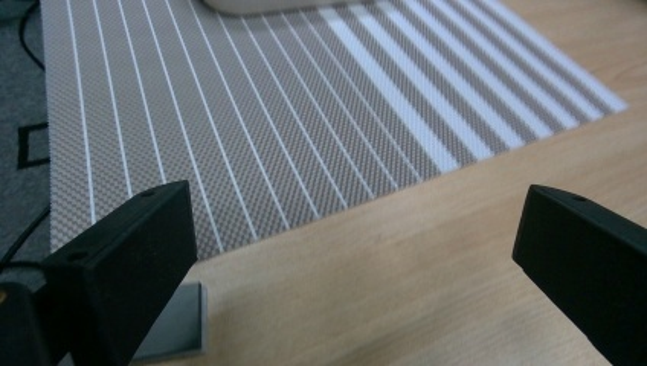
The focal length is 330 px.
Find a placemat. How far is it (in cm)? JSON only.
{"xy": [229, 115], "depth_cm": 15.9}
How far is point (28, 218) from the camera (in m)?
0.729
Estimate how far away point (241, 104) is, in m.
0.164
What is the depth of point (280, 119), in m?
0.161
